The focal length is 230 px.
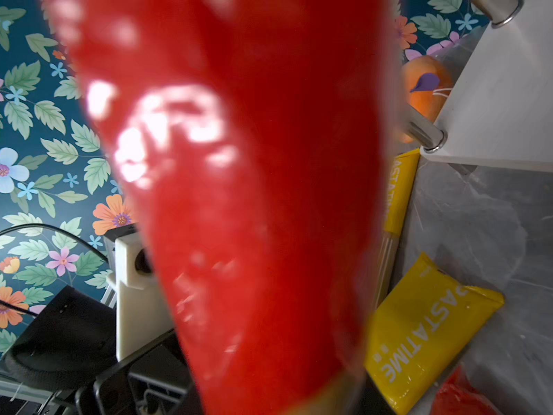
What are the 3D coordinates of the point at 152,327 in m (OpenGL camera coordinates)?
(-0.085, -0.077, -0.163)

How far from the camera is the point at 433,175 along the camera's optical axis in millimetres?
355

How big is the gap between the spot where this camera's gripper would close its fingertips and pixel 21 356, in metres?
0.204

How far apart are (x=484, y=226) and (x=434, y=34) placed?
16.46 inches

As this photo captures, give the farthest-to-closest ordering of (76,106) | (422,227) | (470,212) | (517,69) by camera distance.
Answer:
(76,106) > (422,227) > (470,212) > (517,69)

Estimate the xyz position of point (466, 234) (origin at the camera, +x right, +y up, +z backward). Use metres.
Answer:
(0.231, -0.031, -0.278)

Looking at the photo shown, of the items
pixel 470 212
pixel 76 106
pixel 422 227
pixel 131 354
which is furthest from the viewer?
pixel 76 106

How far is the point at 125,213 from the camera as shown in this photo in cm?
55.7

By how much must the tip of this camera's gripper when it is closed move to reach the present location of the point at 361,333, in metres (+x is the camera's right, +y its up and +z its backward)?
(0.020, 0.018, 0.037)

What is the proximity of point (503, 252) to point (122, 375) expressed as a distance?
345 millimetres

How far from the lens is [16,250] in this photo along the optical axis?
0.518m

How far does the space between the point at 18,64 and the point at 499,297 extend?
2.818 feet

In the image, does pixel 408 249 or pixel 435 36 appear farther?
pixel 435 36

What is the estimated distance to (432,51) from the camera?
1.634 feet

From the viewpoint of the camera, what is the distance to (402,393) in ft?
0.812

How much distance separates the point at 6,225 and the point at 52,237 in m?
0.083

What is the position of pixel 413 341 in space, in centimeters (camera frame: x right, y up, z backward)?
(15.1, -13.8, -25.6)

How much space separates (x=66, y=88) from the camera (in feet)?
1.630

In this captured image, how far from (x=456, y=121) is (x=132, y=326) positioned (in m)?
0.376

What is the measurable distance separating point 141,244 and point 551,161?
313 millimetres

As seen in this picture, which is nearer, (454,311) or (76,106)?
(454,311)

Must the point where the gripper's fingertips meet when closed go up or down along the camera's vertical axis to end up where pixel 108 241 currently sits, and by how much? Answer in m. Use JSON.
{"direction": "up", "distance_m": 0.027}

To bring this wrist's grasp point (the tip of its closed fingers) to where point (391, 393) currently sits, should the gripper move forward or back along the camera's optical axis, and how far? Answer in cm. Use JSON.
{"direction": "back", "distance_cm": 3.3}

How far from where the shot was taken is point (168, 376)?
0.272ft

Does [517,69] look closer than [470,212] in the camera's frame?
Yes

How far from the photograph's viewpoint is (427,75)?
1.060ft

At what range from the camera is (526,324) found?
20.3cm
